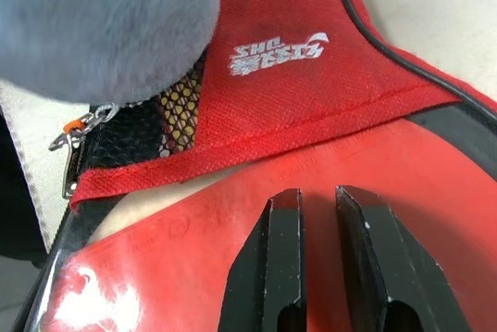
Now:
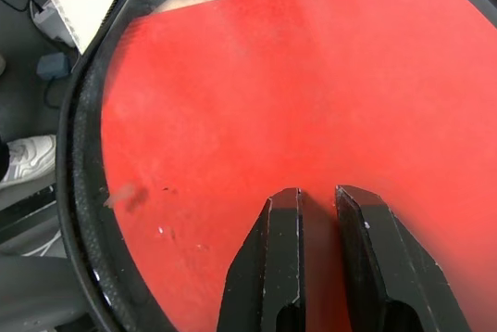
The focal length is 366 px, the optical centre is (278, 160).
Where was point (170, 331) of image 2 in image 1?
out of view
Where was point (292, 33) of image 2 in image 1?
hidden
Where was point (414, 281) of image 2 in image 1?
on the gripper
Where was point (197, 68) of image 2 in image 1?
[152, 303]
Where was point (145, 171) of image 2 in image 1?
out of view
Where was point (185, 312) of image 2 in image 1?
out of view
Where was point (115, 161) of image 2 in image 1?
out of view
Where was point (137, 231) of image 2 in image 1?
out of view
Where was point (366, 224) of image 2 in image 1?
on the gripper
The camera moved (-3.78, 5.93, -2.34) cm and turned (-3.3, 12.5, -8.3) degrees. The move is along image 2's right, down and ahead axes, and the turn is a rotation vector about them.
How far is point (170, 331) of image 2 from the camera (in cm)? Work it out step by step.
Same point in image 1: out of view, so can't triangulate
Depth by eye ~ 8.9 cm
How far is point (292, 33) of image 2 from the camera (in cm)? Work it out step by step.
Same point in image 1: hidden, so can't triangulate
Depth by eye ~ 12.6 cm
